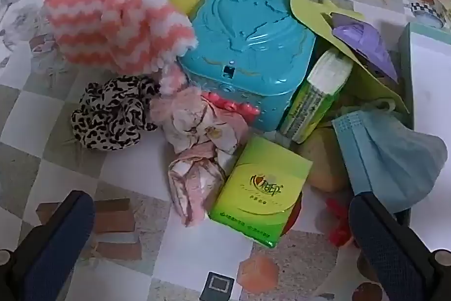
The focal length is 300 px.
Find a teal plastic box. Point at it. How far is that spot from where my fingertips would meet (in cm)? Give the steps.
Where the fingertips would meet: pixel (219, 186), depth ≈ 13.1 cm
Teal plastic box: pixel (246, 46), depth ≈ 17.4 cm
Ahead = object depth - fingertip depth = 17.4 - 13.1 = 4.3 cm
Right of the fingertips ≈ 1.6 cm
Down from the fingertips ≈ -7.1 cm
Total distance = √(ahead² + right² + down²) = √(4.3² + 1.6² + (-7.1)²) = 8.5 cm
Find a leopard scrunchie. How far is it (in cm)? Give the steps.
Location: (111, 117)
Opposite edges: (114, 78), (114, 150)
Span in the image = 150 - 78 = 72 px
Real span ≈ 5.8 cm
Distance = focal length × real span / span in the image = 300 × 5.8 / 72 = 24.2 cm
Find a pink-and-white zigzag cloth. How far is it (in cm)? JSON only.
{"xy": [109, 7], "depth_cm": 17.5}
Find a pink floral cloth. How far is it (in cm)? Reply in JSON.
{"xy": [200, 149], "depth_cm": 21.5}
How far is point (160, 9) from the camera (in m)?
0.169
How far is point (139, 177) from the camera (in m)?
0.232
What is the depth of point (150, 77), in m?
0.215
